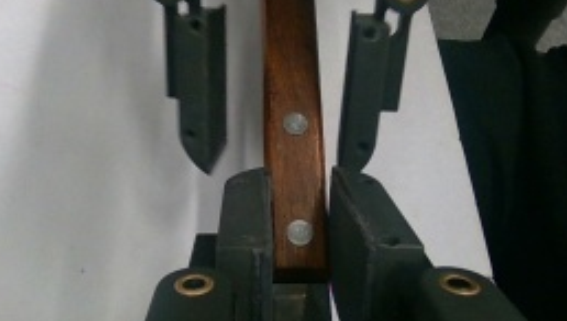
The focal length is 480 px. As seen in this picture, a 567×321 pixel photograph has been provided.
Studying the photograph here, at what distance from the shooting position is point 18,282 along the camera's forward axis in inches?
5.41

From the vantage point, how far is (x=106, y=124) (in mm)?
163

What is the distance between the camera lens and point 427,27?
0.20 metres

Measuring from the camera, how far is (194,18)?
11.7 centimetres

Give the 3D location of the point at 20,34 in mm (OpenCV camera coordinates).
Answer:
(-98, -47, 174)

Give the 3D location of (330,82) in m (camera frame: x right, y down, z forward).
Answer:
(0.017, -0.029, 0.180)

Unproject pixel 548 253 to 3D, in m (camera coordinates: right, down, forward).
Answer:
(0.135, 0.048, 0.250)

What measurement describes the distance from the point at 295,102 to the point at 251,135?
0.06 m

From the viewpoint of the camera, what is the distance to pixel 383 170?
0.551 feet

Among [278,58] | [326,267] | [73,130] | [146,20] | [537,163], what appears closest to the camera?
[326,267]

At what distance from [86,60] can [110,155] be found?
40mm

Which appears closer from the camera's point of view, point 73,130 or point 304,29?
point 304,29

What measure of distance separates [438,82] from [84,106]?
0.13m

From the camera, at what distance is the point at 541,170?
10.60 inches

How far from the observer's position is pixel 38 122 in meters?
0.16

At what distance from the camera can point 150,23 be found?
183 millimetres

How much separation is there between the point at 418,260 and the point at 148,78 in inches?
5.17

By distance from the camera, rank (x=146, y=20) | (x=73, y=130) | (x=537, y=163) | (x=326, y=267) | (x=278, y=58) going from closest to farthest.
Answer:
(x=326, y=267), (x=278, y=58), (x=73, y=130), (x=146, y=20), (x=537, y=163)

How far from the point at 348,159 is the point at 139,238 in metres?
0.07

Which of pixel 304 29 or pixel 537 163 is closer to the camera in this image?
pixel 304 29

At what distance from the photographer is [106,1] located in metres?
0.18

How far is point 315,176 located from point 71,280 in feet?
0.29
